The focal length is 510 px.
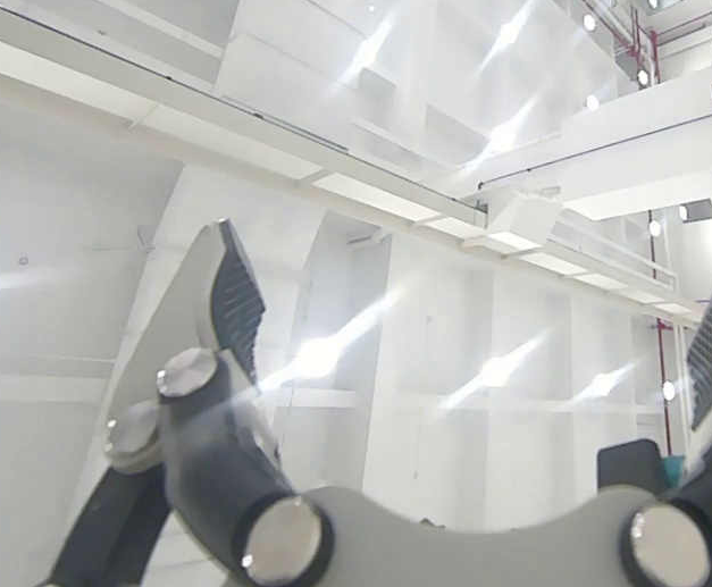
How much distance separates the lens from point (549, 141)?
608.9cm

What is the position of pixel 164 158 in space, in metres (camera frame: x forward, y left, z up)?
(5.606, 1.888, 1.444)

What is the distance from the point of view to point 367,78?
19.261 ft

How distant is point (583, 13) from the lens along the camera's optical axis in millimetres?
7035

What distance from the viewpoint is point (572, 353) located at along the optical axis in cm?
731.6

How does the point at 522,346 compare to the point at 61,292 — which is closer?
the point at 61,292

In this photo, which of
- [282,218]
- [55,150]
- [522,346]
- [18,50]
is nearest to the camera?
[18,50]

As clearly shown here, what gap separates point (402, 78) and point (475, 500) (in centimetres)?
516.1

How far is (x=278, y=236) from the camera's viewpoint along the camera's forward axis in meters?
6.300

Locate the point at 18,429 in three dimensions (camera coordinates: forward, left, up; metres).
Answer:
(5.526, 2.732, -1.028)

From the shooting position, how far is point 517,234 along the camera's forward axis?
6.181 meters

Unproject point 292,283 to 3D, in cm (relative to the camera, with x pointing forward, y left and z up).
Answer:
(653.4, 68.2, 19.3)

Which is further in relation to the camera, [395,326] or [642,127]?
[395,326]

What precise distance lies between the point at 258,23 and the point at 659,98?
453.3 cm

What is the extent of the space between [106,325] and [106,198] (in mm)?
1199

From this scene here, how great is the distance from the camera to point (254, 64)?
5.428m

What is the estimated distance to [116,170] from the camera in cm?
543.9

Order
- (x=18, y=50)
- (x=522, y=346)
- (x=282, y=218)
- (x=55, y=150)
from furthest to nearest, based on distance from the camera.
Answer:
(x=522, y=346)
(x=282, y=218)
(x=55, y=150)
(x=18, y=50)

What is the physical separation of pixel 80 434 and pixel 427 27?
5.563 metres

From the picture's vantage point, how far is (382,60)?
6.007 m

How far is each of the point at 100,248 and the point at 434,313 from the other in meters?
3.691

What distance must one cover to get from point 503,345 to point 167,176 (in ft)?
14.994

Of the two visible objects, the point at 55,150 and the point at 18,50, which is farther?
the point at 55,150
